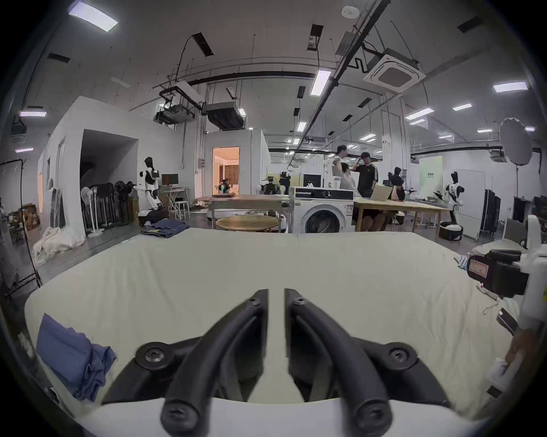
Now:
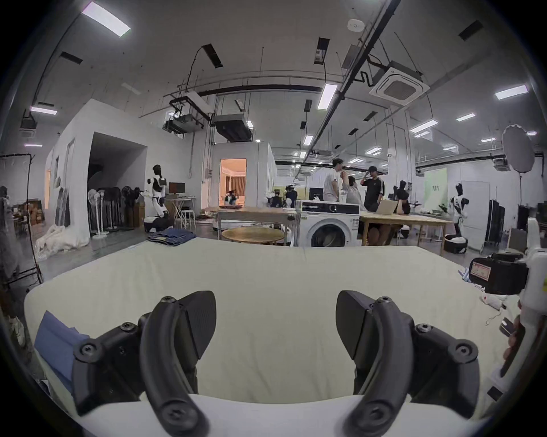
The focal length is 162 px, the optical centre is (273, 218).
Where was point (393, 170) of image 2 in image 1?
[388, 157]
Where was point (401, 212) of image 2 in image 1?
[395, 199]
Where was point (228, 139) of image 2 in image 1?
[221, 127]
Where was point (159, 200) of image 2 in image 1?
[152, 192]
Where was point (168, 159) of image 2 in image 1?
[160, 150]
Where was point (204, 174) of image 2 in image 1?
[197, 164]
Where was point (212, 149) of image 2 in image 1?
[204, 138]
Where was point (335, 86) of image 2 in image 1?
[328, 72]
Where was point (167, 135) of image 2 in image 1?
[158, 126]
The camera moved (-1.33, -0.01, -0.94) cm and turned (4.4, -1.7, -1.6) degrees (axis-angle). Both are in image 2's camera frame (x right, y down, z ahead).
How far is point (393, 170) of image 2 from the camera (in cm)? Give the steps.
Match in image 1: (388, 157)
Lens distortion: too large to triangulate
Depth ≈ 537.5 cm
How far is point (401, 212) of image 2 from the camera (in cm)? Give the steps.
Match in image 1: (395, 199)
Lens distortion: too large to triangulate
Depth ≈ 200.4 cm
